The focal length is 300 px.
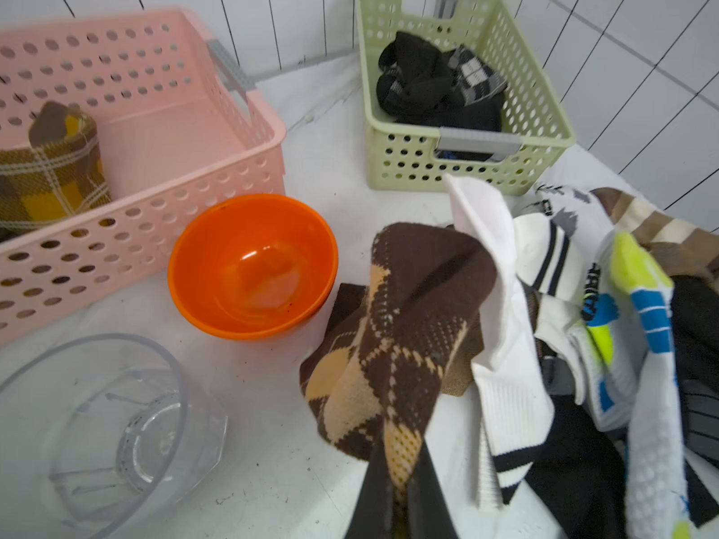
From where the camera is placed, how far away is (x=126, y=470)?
0.660 feet

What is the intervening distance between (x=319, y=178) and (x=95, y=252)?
0.613 ft

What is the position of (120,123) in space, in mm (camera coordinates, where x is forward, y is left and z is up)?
(336, 239, 139)

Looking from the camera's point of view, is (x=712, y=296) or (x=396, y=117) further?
(x=396, y=117)

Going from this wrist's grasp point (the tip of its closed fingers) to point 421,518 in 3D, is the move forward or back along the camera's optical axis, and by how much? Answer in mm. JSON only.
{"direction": "back", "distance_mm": 34}

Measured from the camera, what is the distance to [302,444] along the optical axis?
0.216 meters

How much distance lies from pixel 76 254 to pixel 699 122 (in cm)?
63.8

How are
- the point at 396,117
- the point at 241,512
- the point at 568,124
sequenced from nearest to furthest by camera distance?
the point at 241,512 → the point at 568,124 → the point at 396,117

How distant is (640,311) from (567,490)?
0.426 feet

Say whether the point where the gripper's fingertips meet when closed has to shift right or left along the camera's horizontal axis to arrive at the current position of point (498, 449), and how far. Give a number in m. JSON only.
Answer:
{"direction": "right", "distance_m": 0.089}

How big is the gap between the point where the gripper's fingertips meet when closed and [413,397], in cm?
1.7

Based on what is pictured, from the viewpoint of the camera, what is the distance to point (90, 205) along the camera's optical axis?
262 millimetres

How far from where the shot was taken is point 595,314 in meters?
0.219

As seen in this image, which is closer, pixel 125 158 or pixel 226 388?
pixel 226 388

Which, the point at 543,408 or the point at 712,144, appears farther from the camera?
the point at 712,144

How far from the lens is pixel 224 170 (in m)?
0.230

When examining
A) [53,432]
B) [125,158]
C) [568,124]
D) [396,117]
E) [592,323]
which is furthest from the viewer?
[396,117]

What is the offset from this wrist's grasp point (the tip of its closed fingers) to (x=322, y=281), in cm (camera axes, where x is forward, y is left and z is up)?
(12.9, 3.6, 4.3)

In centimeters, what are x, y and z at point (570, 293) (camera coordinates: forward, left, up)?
(23.9, -18.0, -1.9)

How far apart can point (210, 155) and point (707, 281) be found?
0.474m

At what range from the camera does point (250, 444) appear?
0.704ft

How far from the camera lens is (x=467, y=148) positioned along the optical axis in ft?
0.894

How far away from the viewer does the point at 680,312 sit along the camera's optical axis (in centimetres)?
22.2

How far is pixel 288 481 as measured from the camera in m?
0.206

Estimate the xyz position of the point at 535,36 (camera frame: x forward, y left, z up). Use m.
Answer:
(0.451, -0.278, 0.345)

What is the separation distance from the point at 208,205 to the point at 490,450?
0.271m

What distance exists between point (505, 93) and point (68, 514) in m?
0.521
